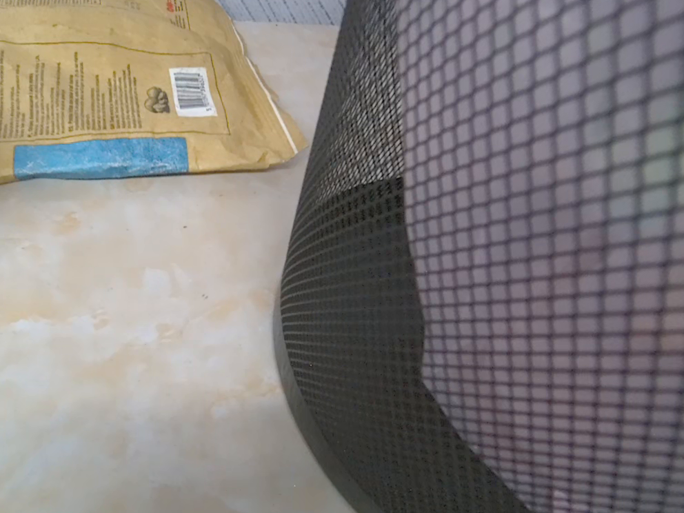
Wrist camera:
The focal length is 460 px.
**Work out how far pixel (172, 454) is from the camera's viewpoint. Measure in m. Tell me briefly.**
Looking through the camera, pixel (172, 454) is about 0.154m away.

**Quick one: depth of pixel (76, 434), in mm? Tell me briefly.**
Seen from the camera, pixel (76, 434) lies at a depth of 145mm.

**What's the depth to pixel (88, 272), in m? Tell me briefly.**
Pixel (88, 272) lies at roughly 0.183m from the camera.

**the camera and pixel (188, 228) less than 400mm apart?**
Yes

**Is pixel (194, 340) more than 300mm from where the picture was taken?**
No

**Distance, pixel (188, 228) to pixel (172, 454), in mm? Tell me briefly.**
The straight-line distance between pixel (188, 228) and pixel (172, 454) is 102mm.

